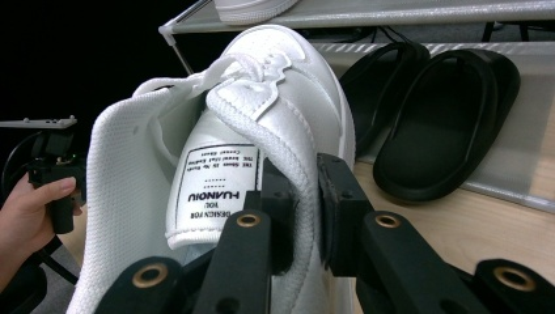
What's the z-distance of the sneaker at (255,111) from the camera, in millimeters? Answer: 96 millimeters.
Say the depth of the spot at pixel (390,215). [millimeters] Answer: 72 millimeters.
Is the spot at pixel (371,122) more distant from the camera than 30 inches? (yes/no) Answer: No.
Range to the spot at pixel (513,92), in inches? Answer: 13.2 inches.
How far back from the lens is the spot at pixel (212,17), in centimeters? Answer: 36.2 centimeters.
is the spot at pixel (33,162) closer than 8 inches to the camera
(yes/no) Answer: No.
